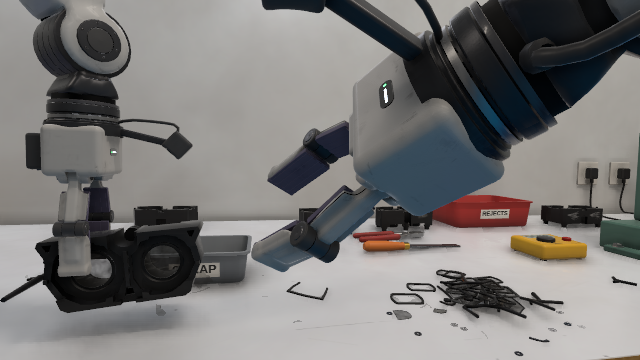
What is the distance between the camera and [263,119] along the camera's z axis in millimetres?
1039

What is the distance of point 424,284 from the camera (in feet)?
1.69

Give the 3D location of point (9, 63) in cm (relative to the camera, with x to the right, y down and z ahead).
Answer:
(-83.1, -31.2, 91.2)

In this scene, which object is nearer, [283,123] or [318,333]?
[318,333]

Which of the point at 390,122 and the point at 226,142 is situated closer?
the point at 390,122

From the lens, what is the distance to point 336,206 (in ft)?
0.58

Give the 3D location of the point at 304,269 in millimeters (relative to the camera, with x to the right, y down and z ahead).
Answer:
(-26, 153, 581)

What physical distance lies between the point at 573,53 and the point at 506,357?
0.32 m

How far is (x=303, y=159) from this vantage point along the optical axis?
0.777ft

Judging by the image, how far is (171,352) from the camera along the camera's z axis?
0.33m

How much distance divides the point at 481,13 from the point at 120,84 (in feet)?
3.49

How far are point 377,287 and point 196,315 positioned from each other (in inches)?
9.91

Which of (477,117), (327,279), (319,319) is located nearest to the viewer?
(477,117)

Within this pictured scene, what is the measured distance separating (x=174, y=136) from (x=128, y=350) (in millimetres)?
219

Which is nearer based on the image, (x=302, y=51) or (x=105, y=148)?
(x=105, y=148)

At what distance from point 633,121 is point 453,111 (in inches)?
63.82

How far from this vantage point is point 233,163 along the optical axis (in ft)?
3.38

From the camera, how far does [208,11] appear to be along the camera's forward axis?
99.2cm

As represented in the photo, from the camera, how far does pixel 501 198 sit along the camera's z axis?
110.6 centimetres

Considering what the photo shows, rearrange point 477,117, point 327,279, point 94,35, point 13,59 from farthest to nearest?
point 13,59 → point 327,279 → point 94,35 → point 477,117

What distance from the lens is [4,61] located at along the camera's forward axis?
2.986ft

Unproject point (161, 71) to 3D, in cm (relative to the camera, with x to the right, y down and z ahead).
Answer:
(-45.6, -31.2, 98.0)

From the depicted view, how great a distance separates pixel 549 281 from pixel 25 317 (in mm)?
719
